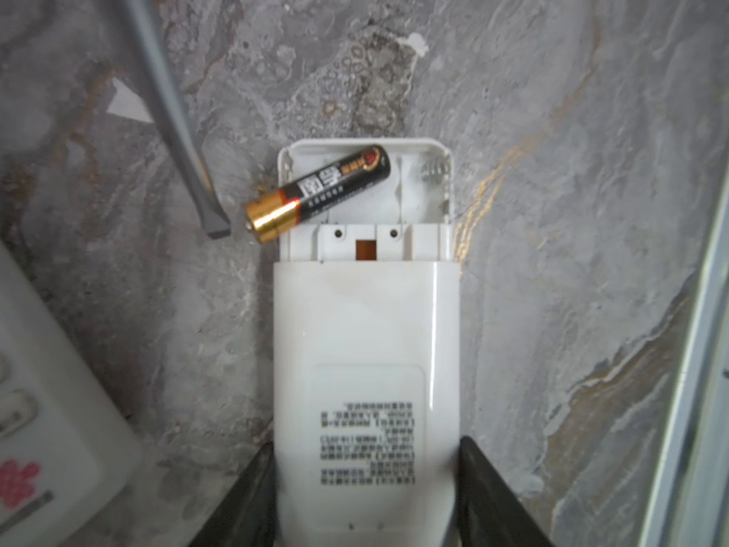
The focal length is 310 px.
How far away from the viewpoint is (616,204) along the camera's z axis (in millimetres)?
125

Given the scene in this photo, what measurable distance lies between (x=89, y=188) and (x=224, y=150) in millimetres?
40

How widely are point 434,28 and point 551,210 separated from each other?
0.251ft

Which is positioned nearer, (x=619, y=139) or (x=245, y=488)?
(x=245, y=488)

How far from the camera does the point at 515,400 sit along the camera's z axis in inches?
4.60

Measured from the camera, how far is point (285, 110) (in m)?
0.103

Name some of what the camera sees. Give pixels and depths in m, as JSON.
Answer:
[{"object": "batteries", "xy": [320, 192], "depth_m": 0.085}, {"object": "white remote control", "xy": [363, 360], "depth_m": 0.081}]

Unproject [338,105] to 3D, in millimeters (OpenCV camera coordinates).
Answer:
(-9, -53, 106)

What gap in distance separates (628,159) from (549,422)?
0.345 ft

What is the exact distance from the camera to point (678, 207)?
0.131 m

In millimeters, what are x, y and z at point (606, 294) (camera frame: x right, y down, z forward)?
(99, 8, 124)

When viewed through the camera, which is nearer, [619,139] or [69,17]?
[69,17]

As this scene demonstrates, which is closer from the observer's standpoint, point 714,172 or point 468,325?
point 468,325

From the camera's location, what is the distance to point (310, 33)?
104 mm

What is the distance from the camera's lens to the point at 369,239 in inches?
3.41

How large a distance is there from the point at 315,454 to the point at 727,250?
192 mm

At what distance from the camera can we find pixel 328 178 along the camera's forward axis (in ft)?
0.283

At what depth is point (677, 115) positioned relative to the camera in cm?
13.1
